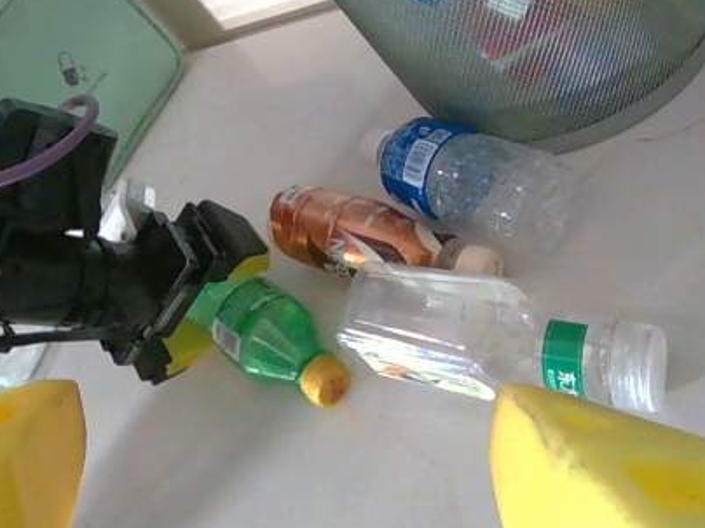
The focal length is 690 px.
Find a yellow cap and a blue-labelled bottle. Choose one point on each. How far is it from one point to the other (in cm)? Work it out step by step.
Yellow cap: at (325, 380), depth ~ 42.4 cm
Blue-labelled bottle: at (473, 175), depth ~ 41.6 cm
Offset across the image ~ 15.6 cm
Depth offset = 42.4 - 41.6 = 0.8 cm
Total distance = sqrt(offset across the image**2 + depth offset**2) = sqrt(15.6**2 + 0.8**2) = 15.6 cm
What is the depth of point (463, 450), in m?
0.368
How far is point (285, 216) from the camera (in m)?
0.490
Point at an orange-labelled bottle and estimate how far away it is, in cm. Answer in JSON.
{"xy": [351, 227], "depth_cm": 45.2}
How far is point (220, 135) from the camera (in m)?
0.744
